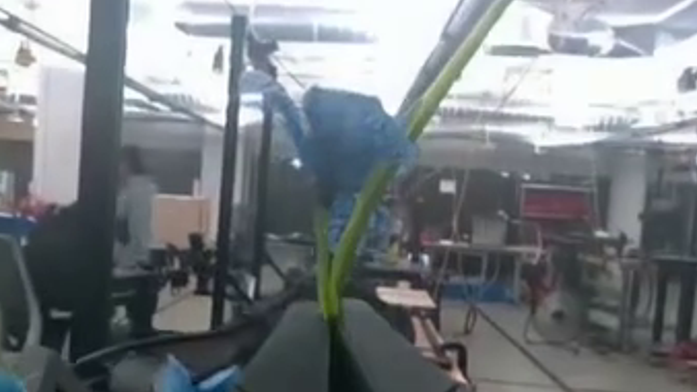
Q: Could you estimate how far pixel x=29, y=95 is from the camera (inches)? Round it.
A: The depth is 196 inches.
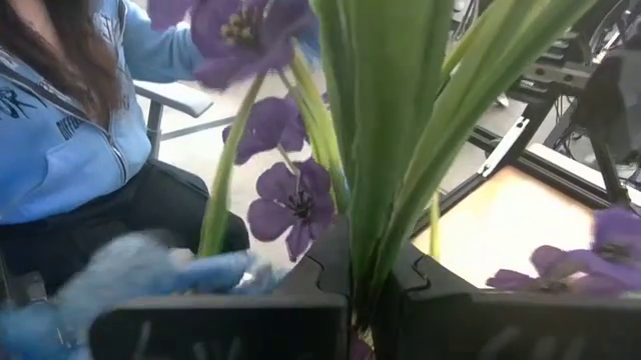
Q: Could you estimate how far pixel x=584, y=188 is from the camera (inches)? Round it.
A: The depth is 26 inches.
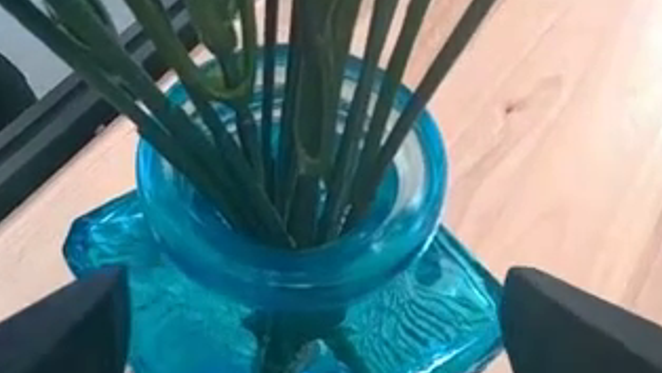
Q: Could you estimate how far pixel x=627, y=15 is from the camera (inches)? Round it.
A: The depth is 13 inches.
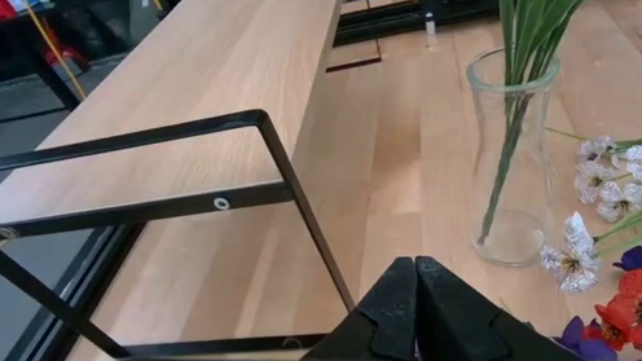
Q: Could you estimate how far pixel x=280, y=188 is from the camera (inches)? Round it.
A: The depth is 8 inches.
